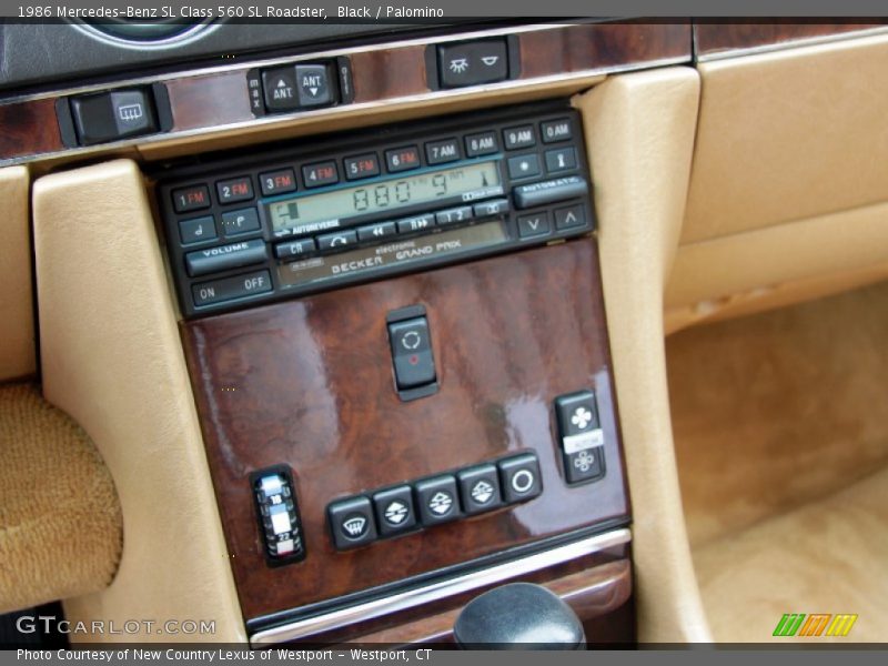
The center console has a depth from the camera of 24.2 inches.
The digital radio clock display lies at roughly 23.5 inches from the camera.
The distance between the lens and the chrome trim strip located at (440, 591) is 24.9 inches.
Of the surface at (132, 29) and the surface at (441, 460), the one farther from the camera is the surface at (441, 460).
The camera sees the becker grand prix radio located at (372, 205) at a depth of 23.4 inches.
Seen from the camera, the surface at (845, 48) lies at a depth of 24.5 inches.
